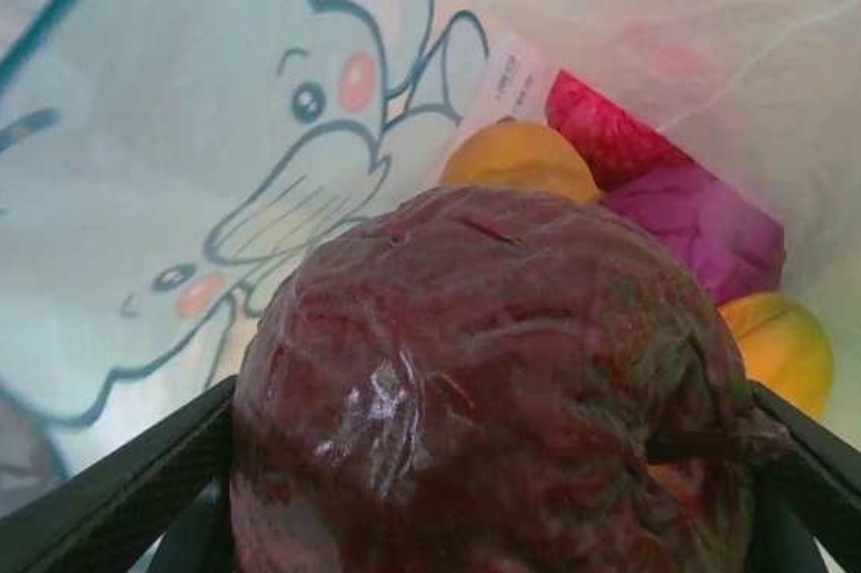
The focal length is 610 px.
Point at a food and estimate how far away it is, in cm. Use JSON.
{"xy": [465, 370], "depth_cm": 6.6}
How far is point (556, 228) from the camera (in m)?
0.081
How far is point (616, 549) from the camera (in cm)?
6.4
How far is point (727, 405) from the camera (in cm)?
7.5
